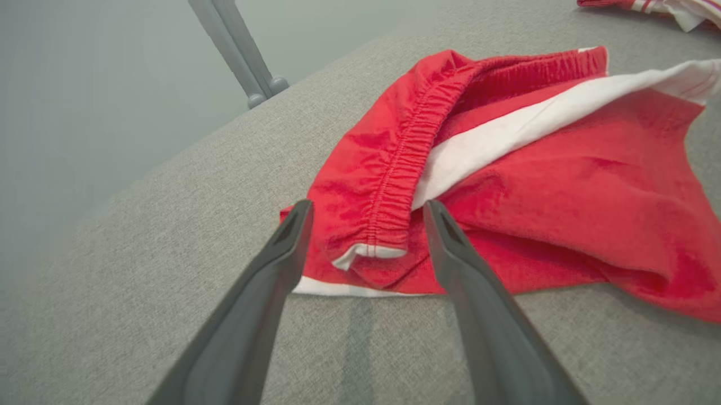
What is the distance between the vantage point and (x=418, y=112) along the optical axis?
0.140 meters

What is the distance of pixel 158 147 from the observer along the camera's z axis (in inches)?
21.41

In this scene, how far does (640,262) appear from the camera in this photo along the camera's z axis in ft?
0.340

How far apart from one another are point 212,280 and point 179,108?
49.3cm

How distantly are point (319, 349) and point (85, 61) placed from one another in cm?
57.9

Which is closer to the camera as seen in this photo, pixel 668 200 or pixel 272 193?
pixel 668 200

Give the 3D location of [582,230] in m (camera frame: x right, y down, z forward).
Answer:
(0.092, 0.017, 0.112)

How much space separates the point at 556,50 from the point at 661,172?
16.0cm

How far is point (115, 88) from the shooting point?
0.454 metres

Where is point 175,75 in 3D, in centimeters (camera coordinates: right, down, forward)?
(-34.6, -21.4, 49.6)

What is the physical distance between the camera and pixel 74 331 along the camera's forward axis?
7.05 inches

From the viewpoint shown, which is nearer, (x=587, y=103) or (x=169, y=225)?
(x=587, y=103)

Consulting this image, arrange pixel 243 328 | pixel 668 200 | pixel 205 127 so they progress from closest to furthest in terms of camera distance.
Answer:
pixel 243 328, pixel 668 200, pixel 205 127

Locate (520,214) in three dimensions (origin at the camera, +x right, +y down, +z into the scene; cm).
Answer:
(7.2, 1.1, 12.3)

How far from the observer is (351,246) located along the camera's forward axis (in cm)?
11.8

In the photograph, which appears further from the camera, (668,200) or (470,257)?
(668,200)

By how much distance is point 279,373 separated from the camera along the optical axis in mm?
136

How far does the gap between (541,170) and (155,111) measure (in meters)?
0.627

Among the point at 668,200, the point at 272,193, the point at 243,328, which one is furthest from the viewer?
the point at 272,193

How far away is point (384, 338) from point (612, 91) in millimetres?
163

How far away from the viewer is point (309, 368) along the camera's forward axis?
0.440 ft

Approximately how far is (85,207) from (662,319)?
2.623ft

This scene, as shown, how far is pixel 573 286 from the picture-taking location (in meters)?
0.131
